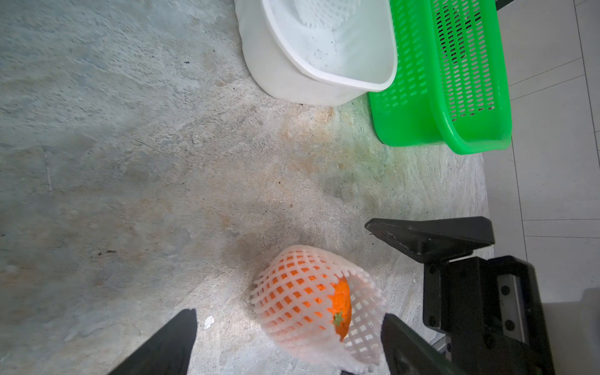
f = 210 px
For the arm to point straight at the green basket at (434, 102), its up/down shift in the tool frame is 7.3 cm up.
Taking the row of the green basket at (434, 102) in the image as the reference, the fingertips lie below it.
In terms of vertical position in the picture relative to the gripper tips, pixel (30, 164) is further up.
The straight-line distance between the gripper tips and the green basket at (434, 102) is 21.9 cm.
